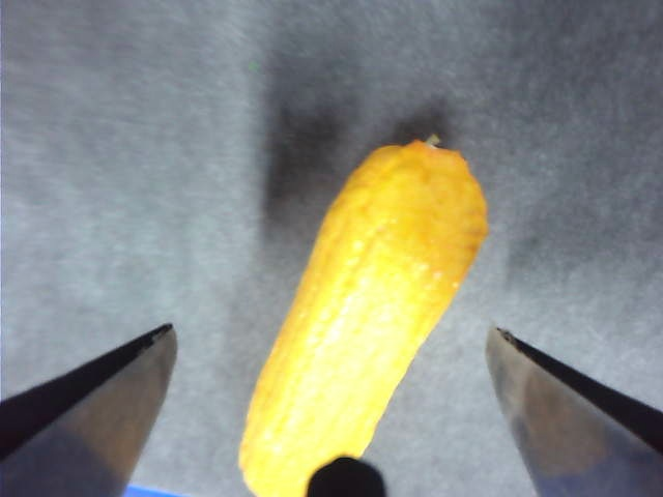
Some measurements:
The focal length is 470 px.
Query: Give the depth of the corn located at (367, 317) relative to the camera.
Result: 125 millimetres
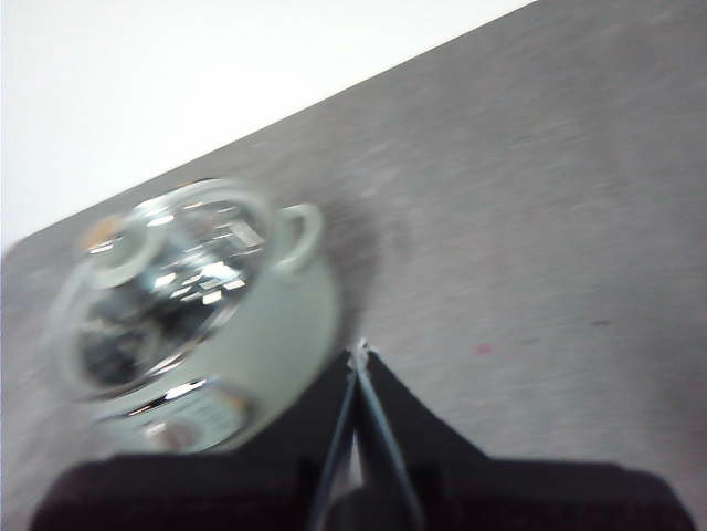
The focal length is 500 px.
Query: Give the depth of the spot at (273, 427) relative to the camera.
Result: 88 millimetres
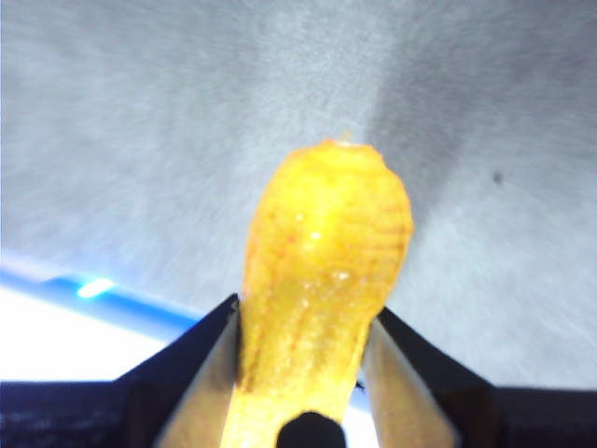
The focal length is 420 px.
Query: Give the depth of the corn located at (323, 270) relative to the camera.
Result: 99 millimetres
